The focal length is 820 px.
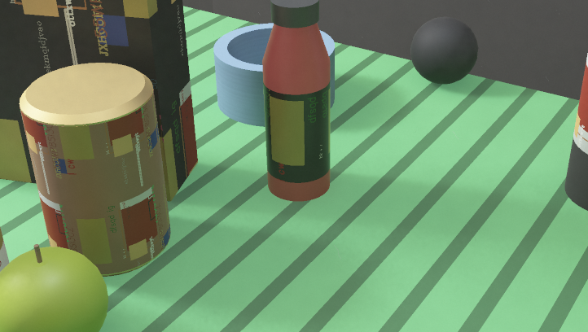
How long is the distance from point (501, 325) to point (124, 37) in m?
0.278

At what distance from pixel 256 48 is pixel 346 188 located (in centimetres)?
18.8

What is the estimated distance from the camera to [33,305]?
1.328 ft

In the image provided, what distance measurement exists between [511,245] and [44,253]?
0.912 feet

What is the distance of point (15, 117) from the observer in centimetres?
55.8

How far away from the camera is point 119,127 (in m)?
0.446

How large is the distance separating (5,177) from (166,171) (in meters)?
0.128

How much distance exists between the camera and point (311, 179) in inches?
21.72

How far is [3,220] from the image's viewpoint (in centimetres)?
54.8

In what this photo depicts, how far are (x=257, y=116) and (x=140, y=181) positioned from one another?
0.191m

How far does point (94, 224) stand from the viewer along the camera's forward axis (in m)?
0.471

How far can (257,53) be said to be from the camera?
27.79 inches

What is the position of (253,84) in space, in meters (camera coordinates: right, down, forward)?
(-0.031, -0.063, 0.632)

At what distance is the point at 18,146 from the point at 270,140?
0.177 m

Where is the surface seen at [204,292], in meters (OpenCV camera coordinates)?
(-0.052, 0.074, 0.481)

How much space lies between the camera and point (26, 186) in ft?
1.911

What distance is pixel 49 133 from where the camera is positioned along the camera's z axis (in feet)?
1.450

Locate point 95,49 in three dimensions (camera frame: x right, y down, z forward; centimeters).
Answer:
(-12.3, -7.3, 51.3)
